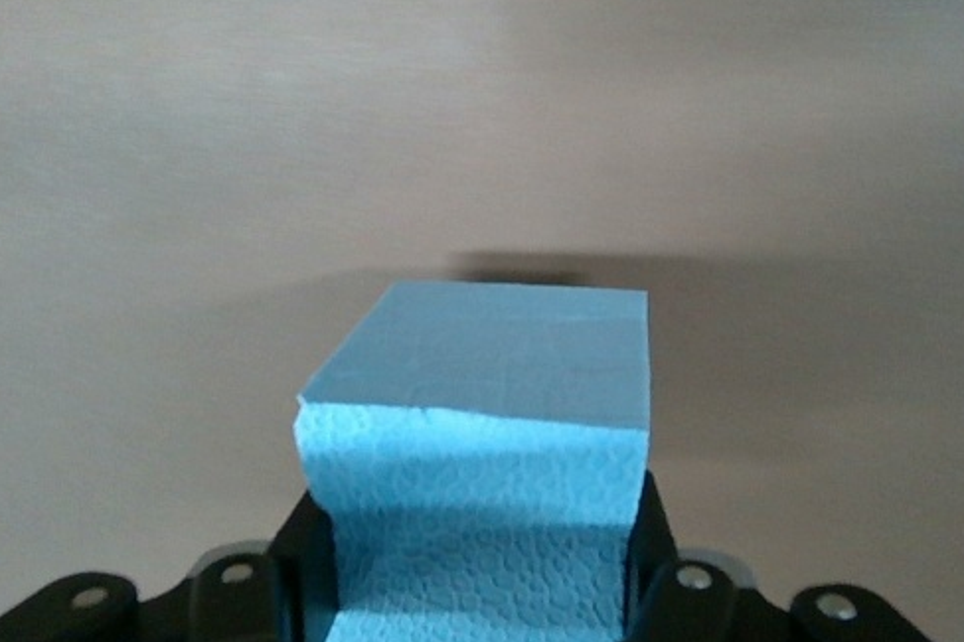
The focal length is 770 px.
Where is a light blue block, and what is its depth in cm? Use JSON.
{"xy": [473, 431], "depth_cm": 12.7}
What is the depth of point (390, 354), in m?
0.147
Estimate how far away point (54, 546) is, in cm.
24.5
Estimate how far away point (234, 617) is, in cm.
10.1
